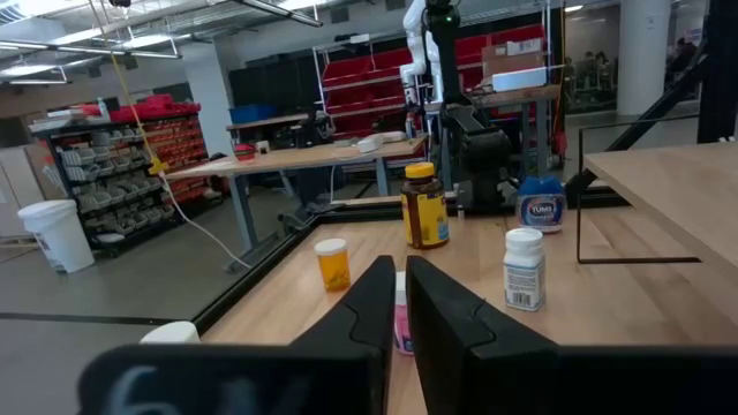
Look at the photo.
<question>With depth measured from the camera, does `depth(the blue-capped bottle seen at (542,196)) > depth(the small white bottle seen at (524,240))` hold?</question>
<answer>yes</answer>
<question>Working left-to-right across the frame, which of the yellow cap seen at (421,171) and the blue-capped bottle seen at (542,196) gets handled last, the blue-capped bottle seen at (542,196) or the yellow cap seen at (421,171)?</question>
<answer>the blue-capped bottle</answer>
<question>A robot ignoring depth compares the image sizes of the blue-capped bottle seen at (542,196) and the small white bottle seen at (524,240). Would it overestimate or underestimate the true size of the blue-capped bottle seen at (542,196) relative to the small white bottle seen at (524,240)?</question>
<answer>underestimate</answer>
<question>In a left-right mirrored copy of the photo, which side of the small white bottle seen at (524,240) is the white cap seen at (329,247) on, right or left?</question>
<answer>right</answer>
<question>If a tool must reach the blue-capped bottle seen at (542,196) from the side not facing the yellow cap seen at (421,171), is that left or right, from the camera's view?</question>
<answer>right</answer>
